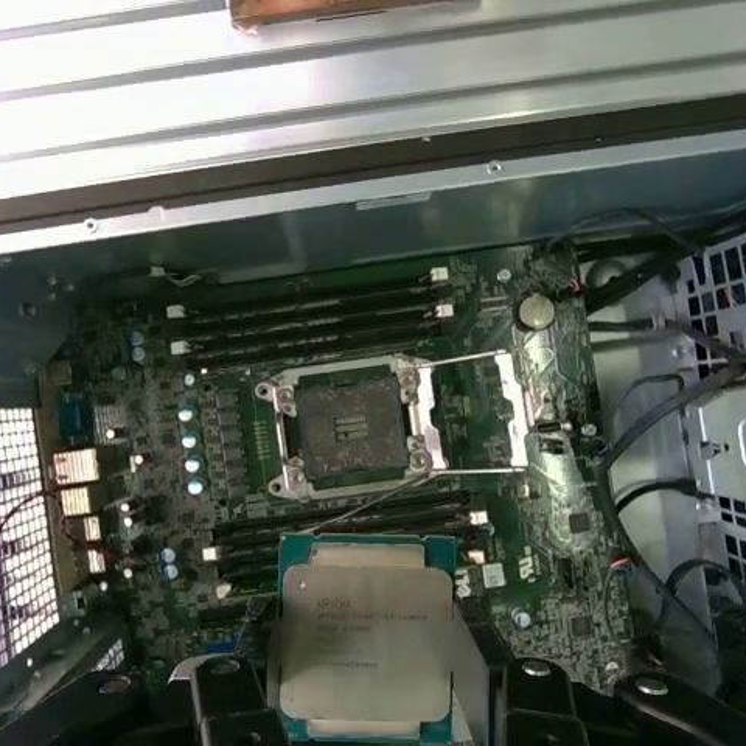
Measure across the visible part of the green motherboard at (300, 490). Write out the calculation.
Physical size ≈ 26.2 cm
Opposite edges: (128, 505), (588, 466)
Size in pixels = √((588 − 128)² + (505 − 466)²) = 462 px
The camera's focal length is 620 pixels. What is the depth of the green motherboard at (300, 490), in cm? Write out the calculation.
Distance = focal length × physical size ÷ size in pixels = 620 × 26.2 ÷ 462 = 35.2 cm
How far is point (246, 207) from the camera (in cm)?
20.7
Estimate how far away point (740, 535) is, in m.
0.340
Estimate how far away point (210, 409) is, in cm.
35.3
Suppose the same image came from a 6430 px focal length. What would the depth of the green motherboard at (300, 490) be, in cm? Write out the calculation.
Distance = focal length × physical size ÷ size in pixels = 6430 × 26.2 ÷ 462 = 364.6 cm
